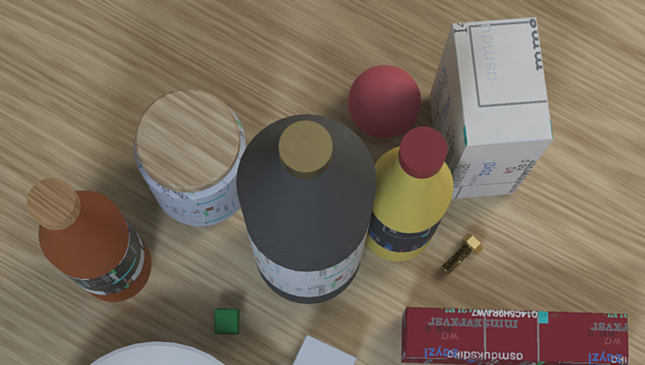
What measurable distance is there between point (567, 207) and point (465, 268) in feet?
0.33

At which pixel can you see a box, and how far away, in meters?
(513, 337), 0.860 meters

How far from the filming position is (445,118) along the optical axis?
0.87 metres

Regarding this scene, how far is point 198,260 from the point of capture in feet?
3.02

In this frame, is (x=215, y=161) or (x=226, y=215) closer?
(x=215, y=161)

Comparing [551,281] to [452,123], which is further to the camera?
[551,281]

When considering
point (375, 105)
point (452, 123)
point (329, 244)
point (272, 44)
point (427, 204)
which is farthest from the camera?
point (272, 44)

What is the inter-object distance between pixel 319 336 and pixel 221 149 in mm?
187

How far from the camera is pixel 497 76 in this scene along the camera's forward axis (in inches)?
31.15

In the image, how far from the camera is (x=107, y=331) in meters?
0.91

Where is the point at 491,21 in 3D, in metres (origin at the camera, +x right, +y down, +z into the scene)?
(0.121, -0.115, 0.802)

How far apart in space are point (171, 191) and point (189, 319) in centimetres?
13.3

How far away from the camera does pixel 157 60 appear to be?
3.164ft

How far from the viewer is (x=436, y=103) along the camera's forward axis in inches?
36.17

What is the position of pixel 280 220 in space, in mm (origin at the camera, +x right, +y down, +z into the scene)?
(-25, 23, 672)

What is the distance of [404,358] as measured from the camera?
871 mm

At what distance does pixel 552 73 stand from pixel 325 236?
14.48 inches

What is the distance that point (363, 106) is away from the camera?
0.90 meters
